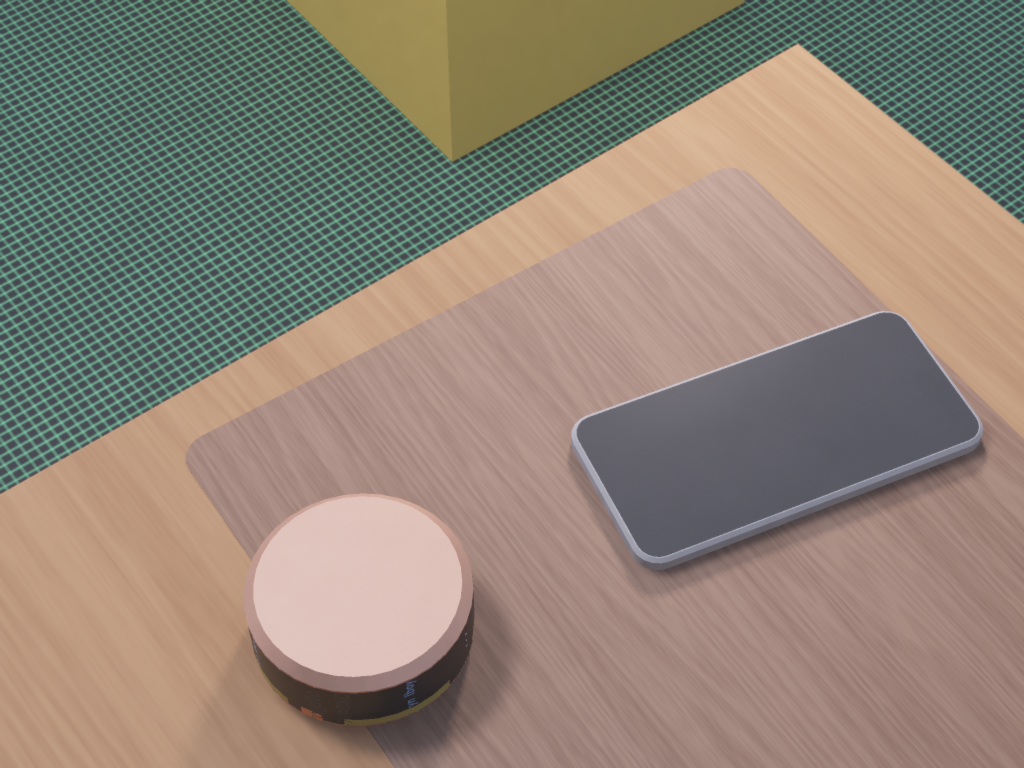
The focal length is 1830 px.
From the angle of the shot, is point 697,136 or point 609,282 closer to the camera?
point 609,282

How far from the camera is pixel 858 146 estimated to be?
2.821 feet

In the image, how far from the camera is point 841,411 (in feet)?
2.482

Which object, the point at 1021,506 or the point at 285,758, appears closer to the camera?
the point at 285,758

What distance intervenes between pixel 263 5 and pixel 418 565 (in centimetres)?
165.2

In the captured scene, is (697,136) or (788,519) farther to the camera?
(697,136)

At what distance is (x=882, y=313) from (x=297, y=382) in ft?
0.827

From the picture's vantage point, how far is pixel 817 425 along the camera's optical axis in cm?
75.2

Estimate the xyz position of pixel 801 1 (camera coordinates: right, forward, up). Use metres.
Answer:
(0.352, 2.227, 0.465)

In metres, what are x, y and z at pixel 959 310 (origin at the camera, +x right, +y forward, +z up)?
(0.195, 0.800, 0.032)

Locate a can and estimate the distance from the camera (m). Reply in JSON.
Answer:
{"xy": [360, 609], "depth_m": 0.670}

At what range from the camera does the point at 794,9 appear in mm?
2218

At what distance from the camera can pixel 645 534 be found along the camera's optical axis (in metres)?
0.721

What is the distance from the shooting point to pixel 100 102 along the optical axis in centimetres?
212.4

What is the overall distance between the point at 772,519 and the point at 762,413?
0.168 feet

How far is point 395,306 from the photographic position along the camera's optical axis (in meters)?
0.802

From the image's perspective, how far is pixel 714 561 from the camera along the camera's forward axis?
723 mm

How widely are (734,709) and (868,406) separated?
0.149 meters
